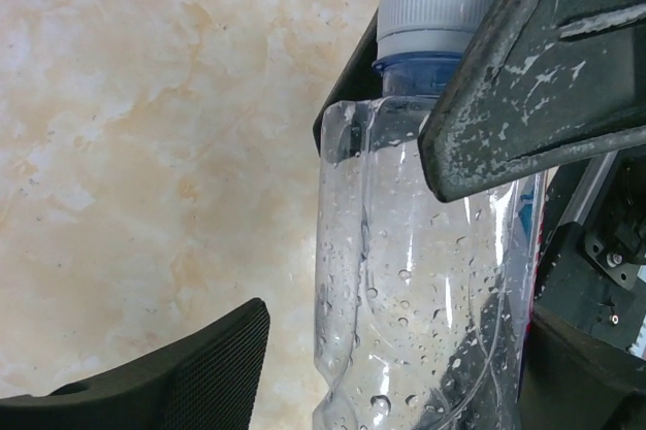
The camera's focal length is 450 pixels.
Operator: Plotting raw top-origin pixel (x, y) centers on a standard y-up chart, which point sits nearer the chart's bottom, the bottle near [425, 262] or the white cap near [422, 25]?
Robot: the white cap
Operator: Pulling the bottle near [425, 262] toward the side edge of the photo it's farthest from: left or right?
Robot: left
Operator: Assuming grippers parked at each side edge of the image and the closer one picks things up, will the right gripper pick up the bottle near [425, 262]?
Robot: yes
